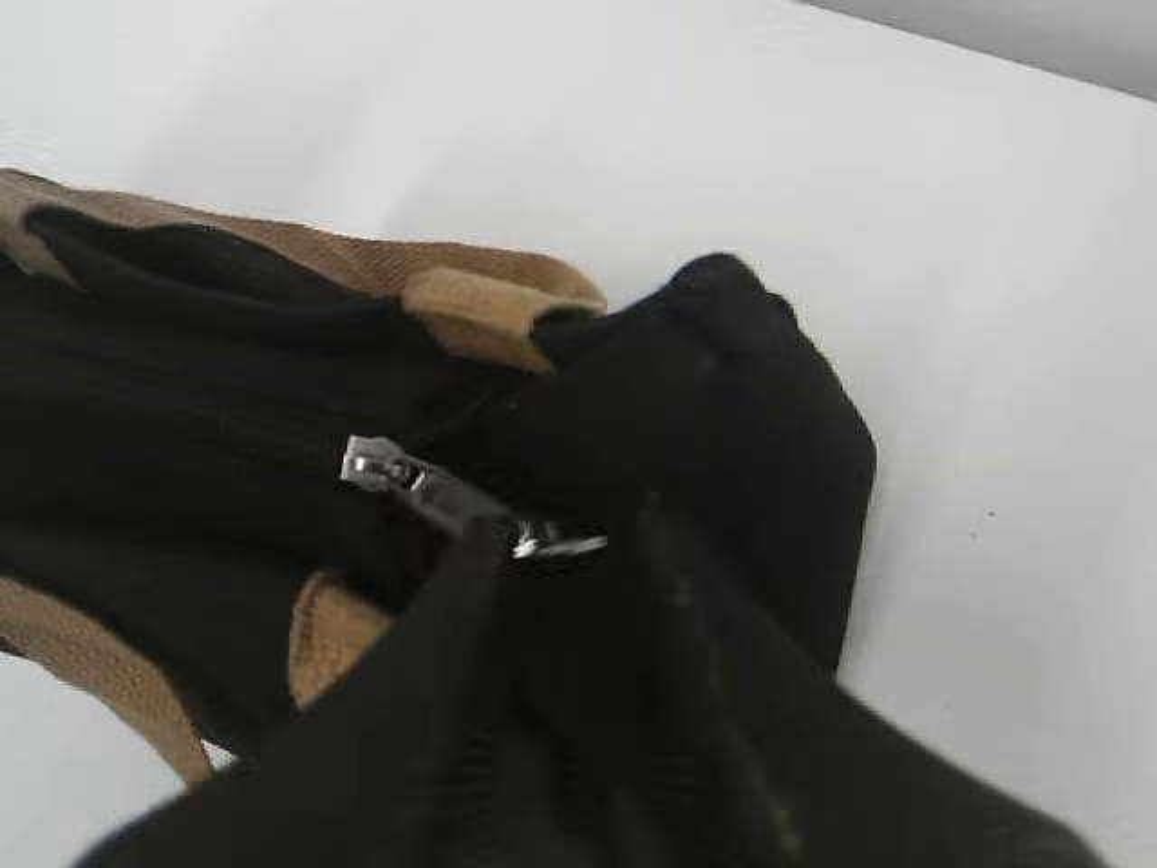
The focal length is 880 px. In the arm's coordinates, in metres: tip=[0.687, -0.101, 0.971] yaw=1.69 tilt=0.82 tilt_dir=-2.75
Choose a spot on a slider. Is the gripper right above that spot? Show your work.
Slider: pixel (389, 474)
Where the gripper would land: (719, 667)
Offset right in the picture ~ -0.029 m
Offset up in the picture ~ 0.019 m
Picture right, in the arm's axes = (cos(yaw), sin(yaw)) = (cos(1.69), sin(1.69)) = (-0.119, 0.993)
Picture up, in the arm's axes = (-sin(yaw), cos(yaw)) = (-0.993, -0.119)
Move = offset right * picture right + offset up * picture up = -0.029 * (-0.119, 0.993) + 0.019 * (-0.993, -0.119) = (-0.015, -0.031) m
Goal = tip + move = (0.687, -0.101) + (-0.015, -0.031) = (0.672, -0.132) m
Length of the move = sqrt((-0.015)**2 + (-0.031)**2) = 0.034 m
Lined up (within 0.02 m)? 0.034 >= 0.02, so no
